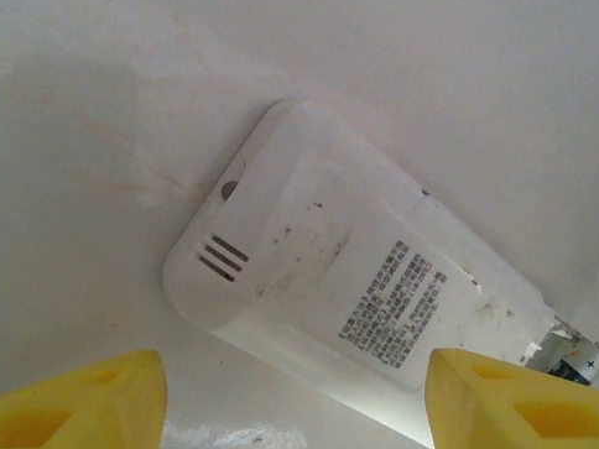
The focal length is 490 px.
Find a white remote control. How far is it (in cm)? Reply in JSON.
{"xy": [349, 281], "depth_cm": 10.7}
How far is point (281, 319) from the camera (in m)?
0.102
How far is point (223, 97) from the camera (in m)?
0.105
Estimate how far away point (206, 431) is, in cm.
11.6
